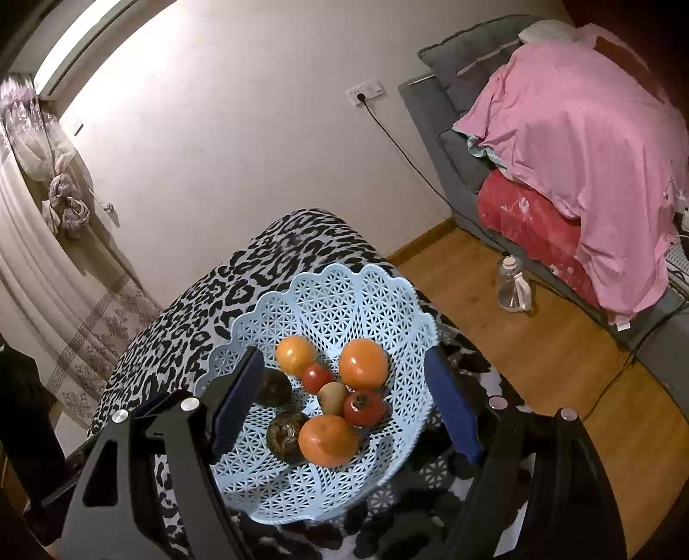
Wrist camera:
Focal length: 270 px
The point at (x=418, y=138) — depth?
1180 mm
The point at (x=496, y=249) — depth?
1145 mm
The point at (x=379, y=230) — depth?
1375 mm
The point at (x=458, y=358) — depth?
182 mm
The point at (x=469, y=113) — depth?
908 mm
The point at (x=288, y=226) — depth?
540 mm
